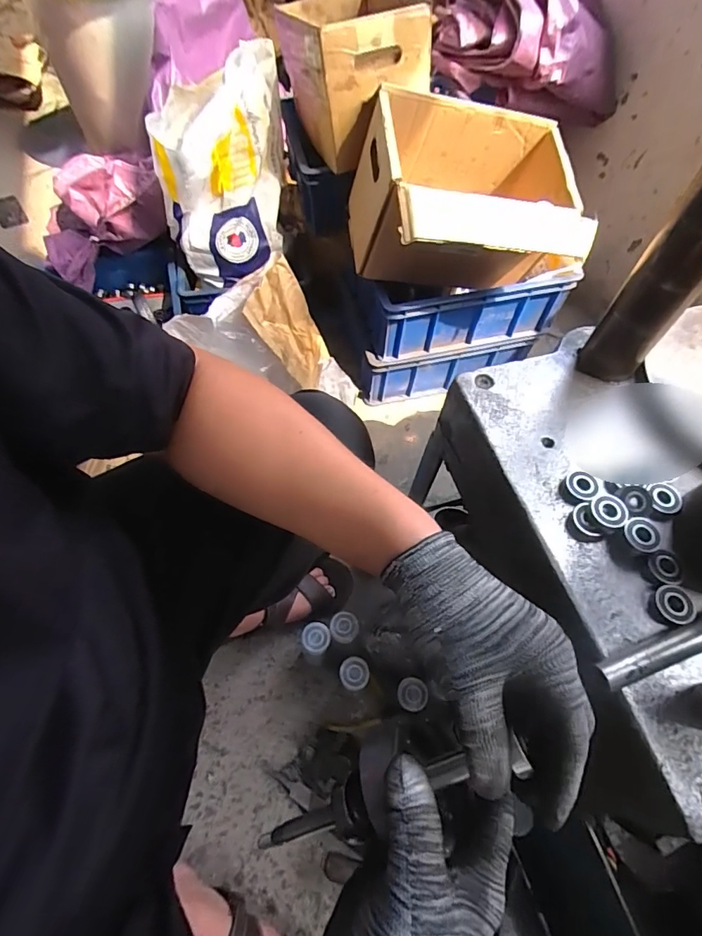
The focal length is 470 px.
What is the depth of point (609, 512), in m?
0.447
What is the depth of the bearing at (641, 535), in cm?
44.3
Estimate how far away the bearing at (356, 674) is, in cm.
68.9
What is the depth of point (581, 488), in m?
0.469
